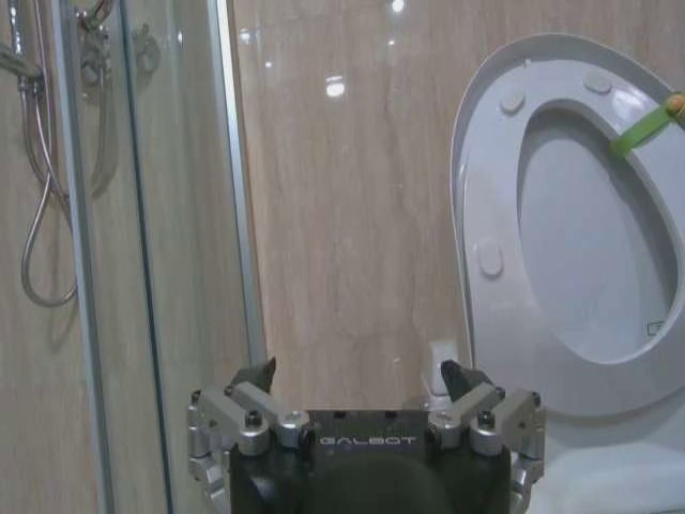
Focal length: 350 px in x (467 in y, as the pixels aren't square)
Find the real distance, not the image one, between pixel (x=578, y=140) and the lid @ (x=582, y=246). Roughly is fine.
Answer: about 134 mm
Tell me which of pixel (x=336, y=202) and pixel (x=578, y=140) is more distant from the lens.
Answer: pixel (x=336, y=202)
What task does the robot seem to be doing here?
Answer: Handling a toilet seat
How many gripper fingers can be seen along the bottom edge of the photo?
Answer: There are two gripper fingers.
The lid @ (x=582, y=246) — depth? Roughly is fine.
Answer: about 543 mm
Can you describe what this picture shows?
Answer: A robot gripper is in a bathroom with a raised white toilet seat on the right and a glass shower screen with a shower hose on the left.
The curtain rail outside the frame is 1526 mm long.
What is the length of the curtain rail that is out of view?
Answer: The curtain rail is 1526 mm long.
